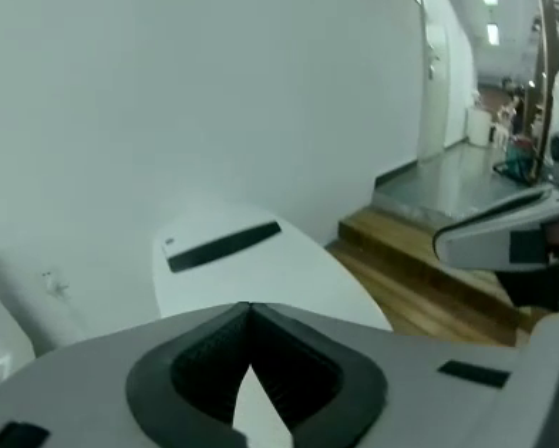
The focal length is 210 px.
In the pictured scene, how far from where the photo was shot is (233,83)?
1.827ft

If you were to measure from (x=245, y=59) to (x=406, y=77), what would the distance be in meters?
1.330

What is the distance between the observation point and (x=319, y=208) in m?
1.076

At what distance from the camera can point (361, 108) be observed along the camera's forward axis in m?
1.014

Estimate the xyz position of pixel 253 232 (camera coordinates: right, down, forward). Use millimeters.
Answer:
(-64, 22, 539)

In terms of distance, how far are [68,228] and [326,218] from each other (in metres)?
1.090

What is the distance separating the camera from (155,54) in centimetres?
38.5

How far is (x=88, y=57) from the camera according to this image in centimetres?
28.6

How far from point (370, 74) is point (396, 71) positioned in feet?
1.191

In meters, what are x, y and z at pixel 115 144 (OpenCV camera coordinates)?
(-0.408, -0.194, 0.420)

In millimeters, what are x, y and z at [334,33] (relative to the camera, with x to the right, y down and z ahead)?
(272, -811, 720)

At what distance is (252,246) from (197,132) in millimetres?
362

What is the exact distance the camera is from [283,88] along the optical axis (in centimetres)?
68.0

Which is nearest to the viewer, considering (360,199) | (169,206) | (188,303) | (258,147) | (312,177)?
(188,303)

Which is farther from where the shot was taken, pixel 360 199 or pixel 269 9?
pixel 360 199

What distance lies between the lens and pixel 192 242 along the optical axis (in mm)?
476

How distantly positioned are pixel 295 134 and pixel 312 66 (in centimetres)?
29.0

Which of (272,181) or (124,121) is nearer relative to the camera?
(124,121)

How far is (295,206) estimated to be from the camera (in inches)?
37.56

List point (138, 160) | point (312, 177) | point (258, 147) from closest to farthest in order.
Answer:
point (138, 160)
point (258, 147)
point (312, 177)

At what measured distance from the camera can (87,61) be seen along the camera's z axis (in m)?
0.289

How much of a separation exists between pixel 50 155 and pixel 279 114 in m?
0.713
